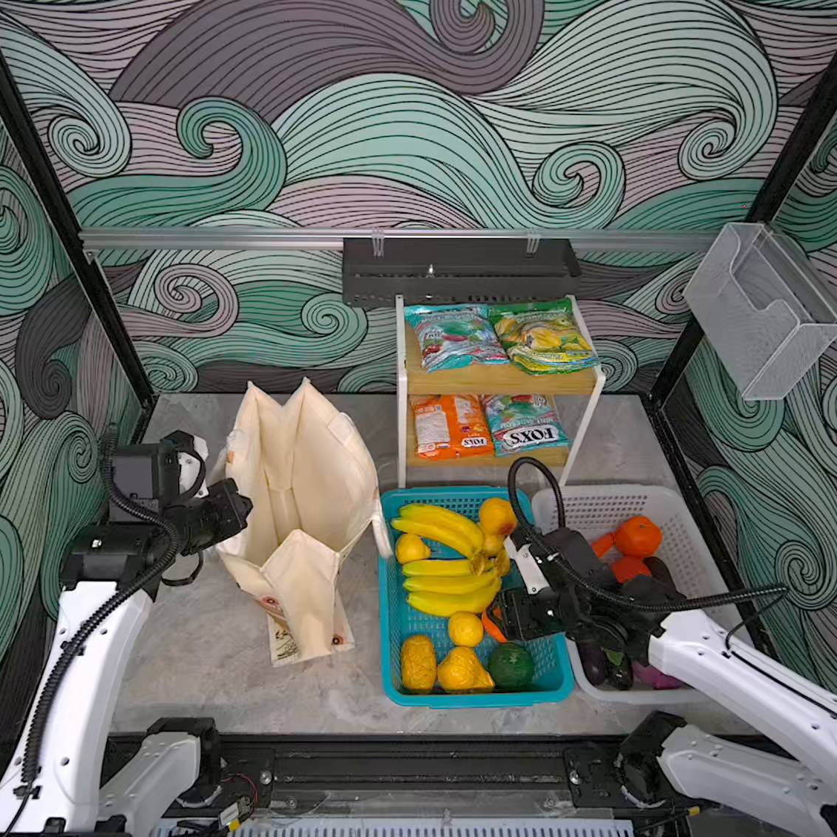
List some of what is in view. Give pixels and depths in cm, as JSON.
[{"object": "small yellow lemon", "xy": [409, 548], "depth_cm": 93.9}, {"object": "orange tomato", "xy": [637, 537], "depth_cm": 93.3}, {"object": "green avocado", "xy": [510, 666], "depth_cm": 80.0}, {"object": "black base rail", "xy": [268, 771], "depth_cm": 75.2}, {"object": "blue-red candy bag", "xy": [447, 337], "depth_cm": 79.3}, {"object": "orange candy bag", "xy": [446, 426], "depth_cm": 93.3}]
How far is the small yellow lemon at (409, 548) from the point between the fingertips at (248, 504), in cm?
31.6
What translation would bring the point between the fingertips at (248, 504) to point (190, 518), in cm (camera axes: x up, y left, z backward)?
0.2, 3.1, 14.6
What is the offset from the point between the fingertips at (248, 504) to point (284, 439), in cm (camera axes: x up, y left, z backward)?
9.0, -2.9, -12.1
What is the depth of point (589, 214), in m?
0.954
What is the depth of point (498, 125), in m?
0.837
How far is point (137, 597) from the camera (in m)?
0.463
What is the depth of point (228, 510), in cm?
64.5
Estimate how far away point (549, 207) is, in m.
0.942
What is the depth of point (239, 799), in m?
0.716
